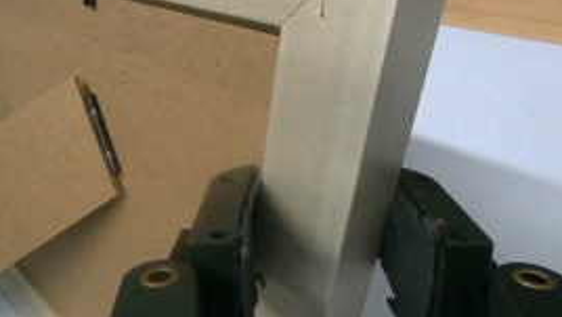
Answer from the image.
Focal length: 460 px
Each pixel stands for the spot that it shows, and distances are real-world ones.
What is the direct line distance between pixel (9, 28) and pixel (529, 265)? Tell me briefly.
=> From pixel (9, 28) to pixel (529, 265) it is 21.7 cm.
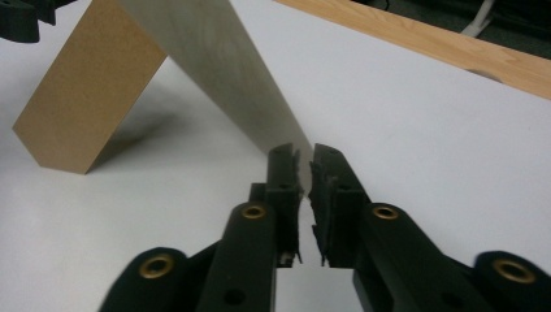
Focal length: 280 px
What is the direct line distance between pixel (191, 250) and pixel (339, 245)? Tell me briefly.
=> From pixel (191, 250) to pixel (339, 245) it is 14.3 cm.
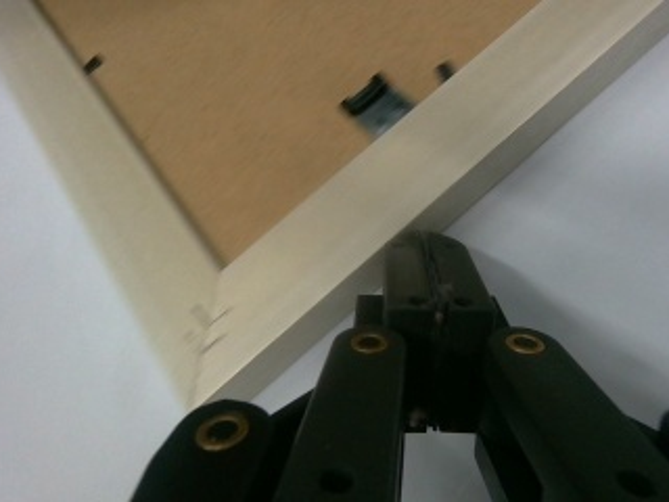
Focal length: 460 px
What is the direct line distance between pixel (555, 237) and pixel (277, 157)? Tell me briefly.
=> From pixel (555, 237) to pixel (277, 157) it is 9.2 cm.
